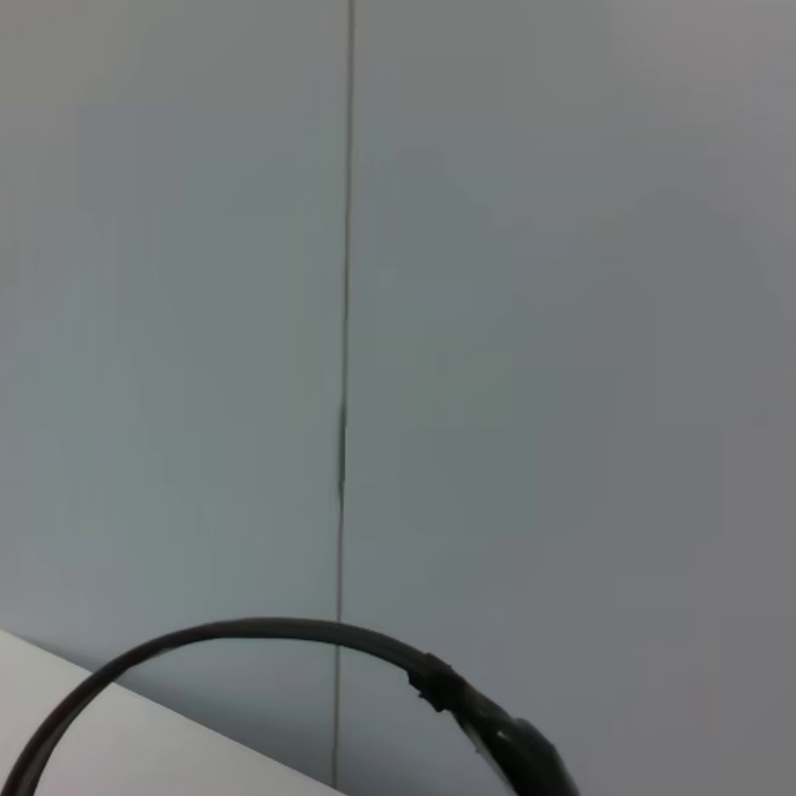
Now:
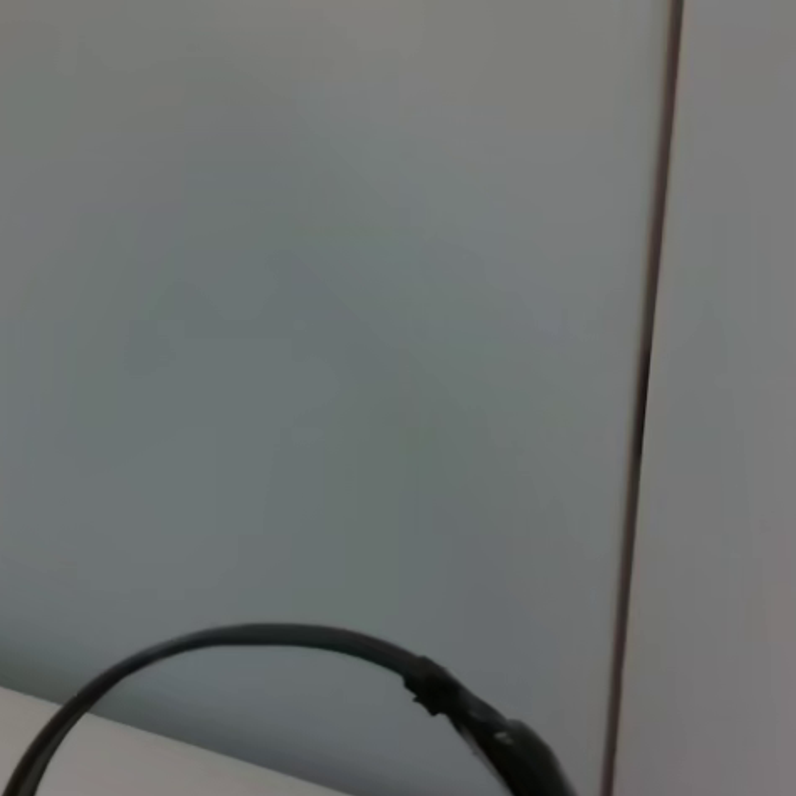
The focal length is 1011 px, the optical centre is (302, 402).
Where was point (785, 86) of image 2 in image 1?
out of view
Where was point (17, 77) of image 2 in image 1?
[415, 158]
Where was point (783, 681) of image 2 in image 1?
out of view
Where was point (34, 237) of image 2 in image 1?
[431, 327]
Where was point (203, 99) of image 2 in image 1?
[640, 166]
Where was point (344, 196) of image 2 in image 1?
out of view
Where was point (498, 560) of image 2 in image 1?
out of view
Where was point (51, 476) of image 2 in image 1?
[450, 588]
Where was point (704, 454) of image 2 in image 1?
out of view
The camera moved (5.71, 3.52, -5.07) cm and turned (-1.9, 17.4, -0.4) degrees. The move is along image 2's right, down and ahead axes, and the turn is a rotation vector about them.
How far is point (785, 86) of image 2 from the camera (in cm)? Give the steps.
Match in image 1: out of view, so can't triangulate
Depth by eye ≈ 37.0 cm
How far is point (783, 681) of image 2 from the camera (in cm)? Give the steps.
Match in image 1: out of view, so can't triangulate
Depth by eye ≈ 38.8 cm
